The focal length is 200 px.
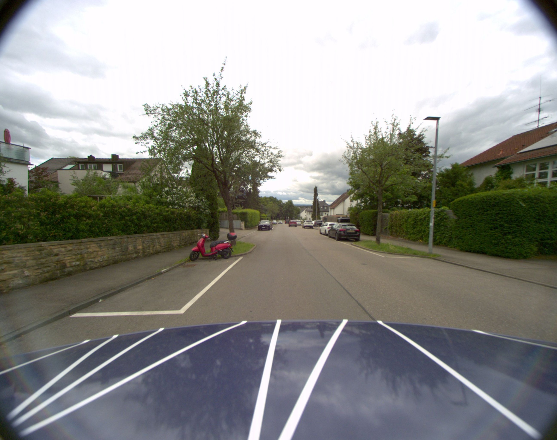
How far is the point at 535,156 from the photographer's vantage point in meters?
13.1

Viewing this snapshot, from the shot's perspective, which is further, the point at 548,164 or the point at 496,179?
the point at 496,179

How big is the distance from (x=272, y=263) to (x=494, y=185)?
760 inches

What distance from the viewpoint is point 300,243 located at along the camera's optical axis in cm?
1506

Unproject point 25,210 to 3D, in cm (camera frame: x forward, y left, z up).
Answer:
(449, 584, 26)

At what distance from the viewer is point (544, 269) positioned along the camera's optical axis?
6.55 metres

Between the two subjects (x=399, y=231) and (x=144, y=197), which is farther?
(x=399, y=231)

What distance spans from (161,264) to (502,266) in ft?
41.8

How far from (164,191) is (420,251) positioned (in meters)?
16.6

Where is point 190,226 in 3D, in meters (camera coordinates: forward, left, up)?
(12.51, 5.69, -0.28)

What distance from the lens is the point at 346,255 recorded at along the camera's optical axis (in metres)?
9.77

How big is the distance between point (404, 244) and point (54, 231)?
17.2 metres

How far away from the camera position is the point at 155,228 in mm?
9405

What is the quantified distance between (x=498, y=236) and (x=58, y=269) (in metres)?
14.6

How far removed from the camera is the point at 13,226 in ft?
13.9

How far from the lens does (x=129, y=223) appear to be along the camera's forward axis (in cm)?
751

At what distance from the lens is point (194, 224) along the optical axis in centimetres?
1314

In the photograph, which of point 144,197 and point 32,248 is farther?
point 144,197

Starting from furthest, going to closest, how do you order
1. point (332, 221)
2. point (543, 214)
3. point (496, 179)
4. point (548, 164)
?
point (332, 221) > point (496, 179) > point (548, 164) > point (543, 214)

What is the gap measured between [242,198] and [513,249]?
210 feet

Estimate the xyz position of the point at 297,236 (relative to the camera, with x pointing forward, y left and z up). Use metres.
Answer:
(21.30, -1.93, -1.55)

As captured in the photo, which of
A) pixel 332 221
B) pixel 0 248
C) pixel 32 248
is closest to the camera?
pixel 0 248

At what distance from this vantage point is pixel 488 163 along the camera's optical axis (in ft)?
57.8
